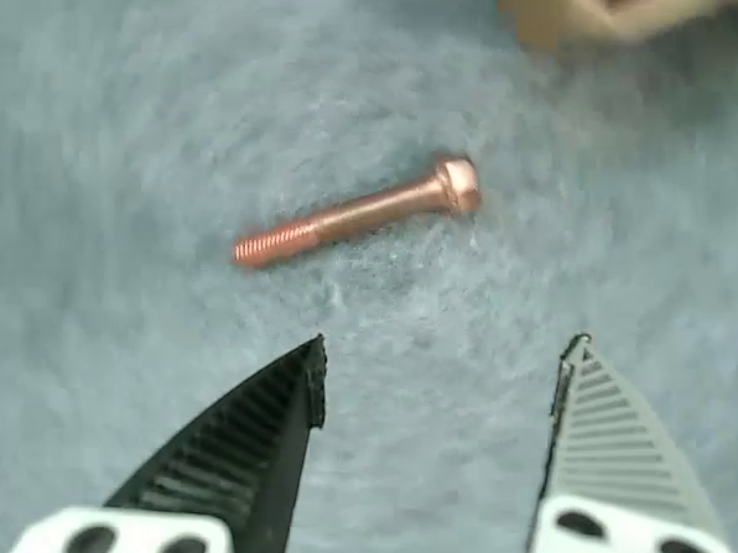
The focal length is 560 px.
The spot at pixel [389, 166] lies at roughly 16.7 centimeters from the camera.
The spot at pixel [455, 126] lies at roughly 16.2 centimeters from the camera.
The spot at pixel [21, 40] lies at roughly 16.5 centimeters from the camera.
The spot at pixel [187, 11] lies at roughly 15.9 centimeters from the camera.
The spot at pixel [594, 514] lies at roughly 7.6 centimeters from the camera.
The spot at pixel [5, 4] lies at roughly 16.2 centimeters from the camera.
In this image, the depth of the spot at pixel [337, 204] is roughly 17.1 centimeters.
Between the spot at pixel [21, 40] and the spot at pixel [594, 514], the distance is 19.1 centimeters.
